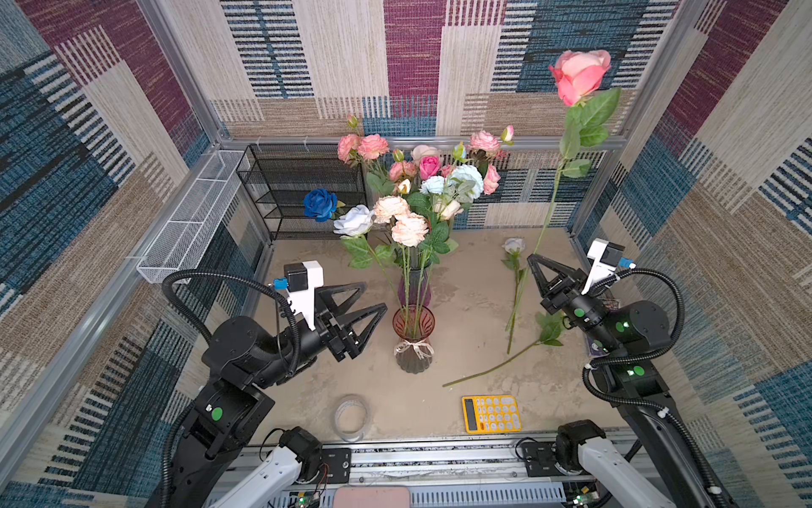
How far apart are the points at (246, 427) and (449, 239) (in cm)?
48.0
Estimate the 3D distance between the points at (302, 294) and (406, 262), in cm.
31.0
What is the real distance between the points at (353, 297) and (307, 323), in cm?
10.6
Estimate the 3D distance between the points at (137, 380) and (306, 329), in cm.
48.6
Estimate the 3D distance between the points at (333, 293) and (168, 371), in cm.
53.3
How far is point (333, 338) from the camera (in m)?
0.442
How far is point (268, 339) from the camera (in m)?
0.406
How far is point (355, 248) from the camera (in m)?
0.682
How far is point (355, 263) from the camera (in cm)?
69.5
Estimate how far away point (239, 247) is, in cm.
107.1
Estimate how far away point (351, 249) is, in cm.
68.2
